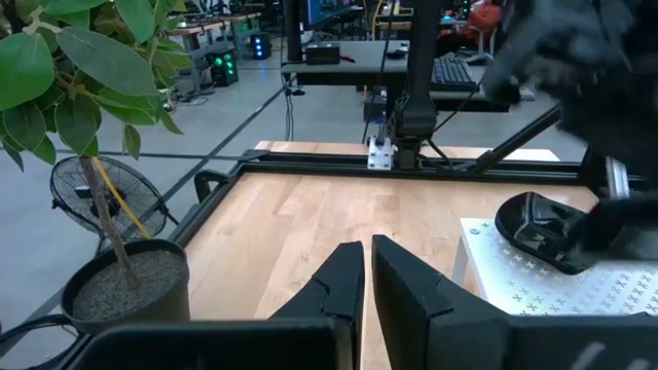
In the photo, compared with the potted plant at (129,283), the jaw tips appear higher.
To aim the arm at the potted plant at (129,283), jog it 23 centimeters left and 16 centimeters down.
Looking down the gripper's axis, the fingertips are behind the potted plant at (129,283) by 20 centimeters.
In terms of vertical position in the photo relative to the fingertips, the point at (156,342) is further down.
